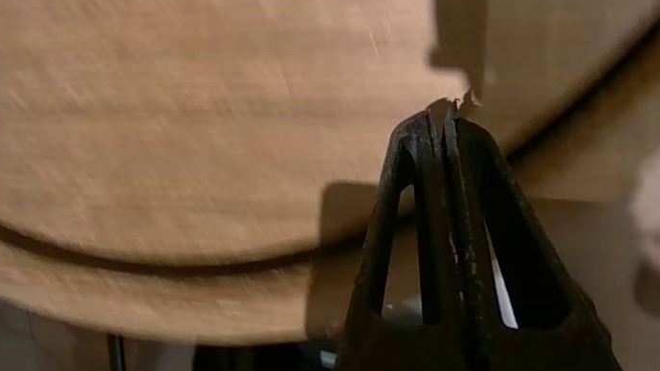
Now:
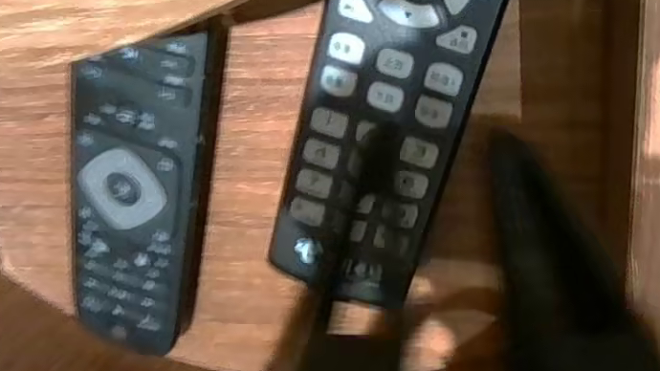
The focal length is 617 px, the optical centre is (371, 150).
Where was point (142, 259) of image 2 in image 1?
hidden
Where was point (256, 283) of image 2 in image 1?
hidden
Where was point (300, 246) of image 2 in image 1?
hidden
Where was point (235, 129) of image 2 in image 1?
hidden
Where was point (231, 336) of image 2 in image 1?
out of view
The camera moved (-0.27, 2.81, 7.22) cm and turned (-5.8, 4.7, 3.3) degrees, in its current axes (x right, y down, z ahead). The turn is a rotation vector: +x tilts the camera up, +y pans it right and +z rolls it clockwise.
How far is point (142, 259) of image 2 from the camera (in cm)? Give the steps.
Same point in image 1: hidden, so can't triangulate
Estimated depth: about 22.6 cm
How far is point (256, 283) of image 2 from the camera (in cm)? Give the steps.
Same point in image 1: hidden, so can't triangulate
Estimated depth: about 23.6 cm
